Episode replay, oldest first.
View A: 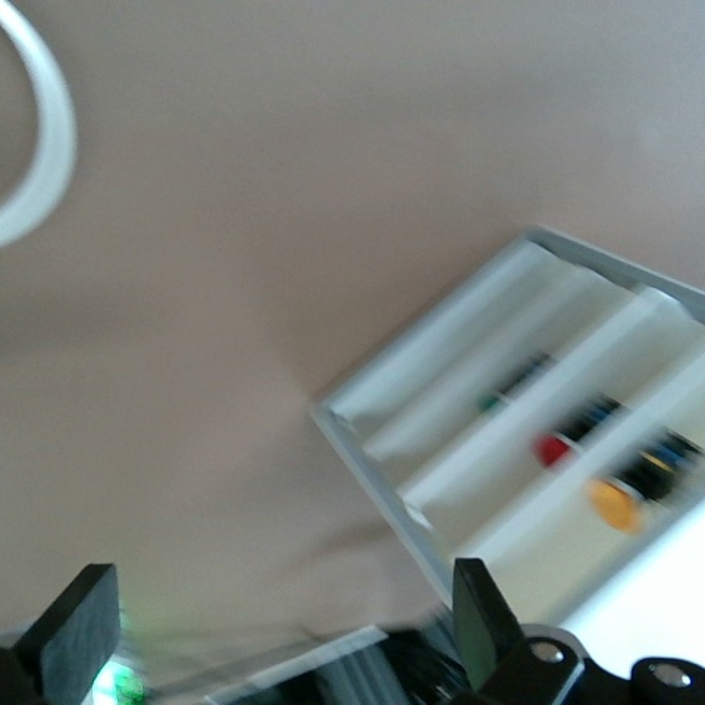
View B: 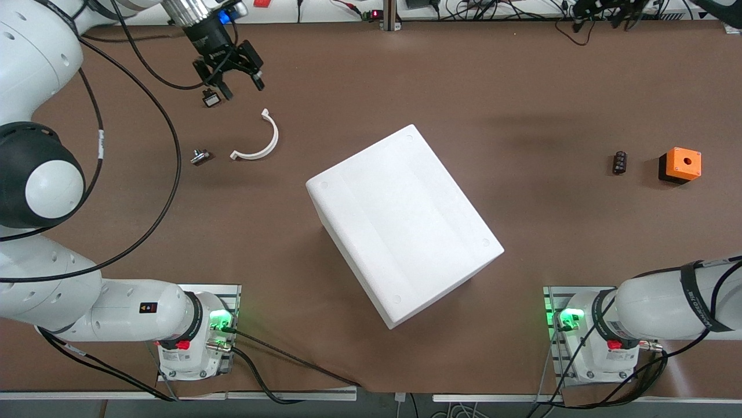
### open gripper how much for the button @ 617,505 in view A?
Roughly 1.0 inches.

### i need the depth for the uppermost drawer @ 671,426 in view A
I'd estimate 15.9 inches.

